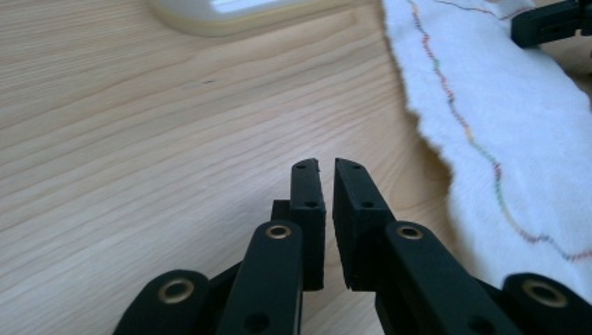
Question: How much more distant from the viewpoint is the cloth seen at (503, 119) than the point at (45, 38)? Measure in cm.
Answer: 3.7 centimeters.

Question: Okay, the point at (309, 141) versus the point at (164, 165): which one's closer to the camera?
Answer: The point at (164, 165).

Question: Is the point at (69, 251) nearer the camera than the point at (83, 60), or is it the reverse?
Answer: The point at (69, 251).

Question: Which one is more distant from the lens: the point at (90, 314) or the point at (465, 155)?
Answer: The point at (465, 155).

